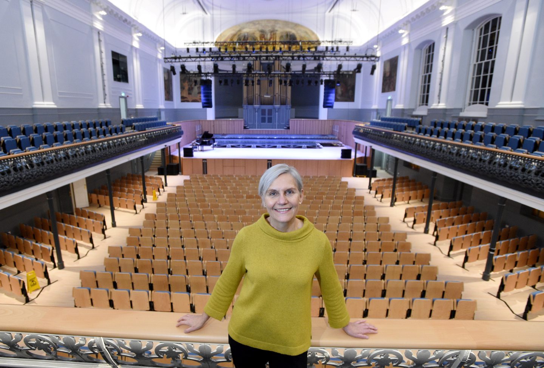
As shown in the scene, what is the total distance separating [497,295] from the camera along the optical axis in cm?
698

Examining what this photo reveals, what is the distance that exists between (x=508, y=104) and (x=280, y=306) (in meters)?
13.1

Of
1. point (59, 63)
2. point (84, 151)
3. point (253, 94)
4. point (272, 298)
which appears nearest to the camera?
point (272, 298)

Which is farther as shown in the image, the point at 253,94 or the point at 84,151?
the point at 253,94

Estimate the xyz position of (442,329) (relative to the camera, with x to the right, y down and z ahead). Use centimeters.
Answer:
(83, 70, 148)

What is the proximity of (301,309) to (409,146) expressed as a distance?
12304 millimetres

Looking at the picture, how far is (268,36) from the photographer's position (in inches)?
1011

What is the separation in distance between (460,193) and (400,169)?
521 centimetres

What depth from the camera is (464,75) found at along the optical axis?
13547 millimetres

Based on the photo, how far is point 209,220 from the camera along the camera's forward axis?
380 inches

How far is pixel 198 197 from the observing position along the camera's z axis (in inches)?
472

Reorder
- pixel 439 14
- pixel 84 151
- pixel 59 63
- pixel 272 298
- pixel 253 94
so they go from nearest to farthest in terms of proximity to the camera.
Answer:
pixel 272 298 → pixel 84 151 → pixel 59 63 → pixel 439 14 → pixel 253 94

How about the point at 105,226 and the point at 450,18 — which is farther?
the point at 450,18

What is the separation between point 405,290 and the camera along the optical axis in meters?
6.19

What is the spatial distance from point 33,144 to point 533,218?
592 inches

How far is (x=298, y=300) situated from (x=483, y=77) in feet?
49.5

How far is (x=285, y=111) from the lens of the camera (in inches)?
1072

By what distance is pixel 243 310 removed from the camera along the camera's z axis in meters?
1.35

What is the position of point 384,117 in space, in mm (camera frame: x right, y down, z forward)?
(6608, -3874, 17891)

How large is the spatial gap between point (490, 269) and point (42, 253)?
459 inches

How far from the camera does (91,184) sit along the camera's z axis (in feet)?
46.4

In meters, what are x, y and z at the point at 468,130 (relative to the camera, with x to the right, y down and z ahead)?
(6.83, -1.87, 10.62)

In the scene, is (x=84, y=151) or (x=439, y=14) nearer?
(x=84, y=151)
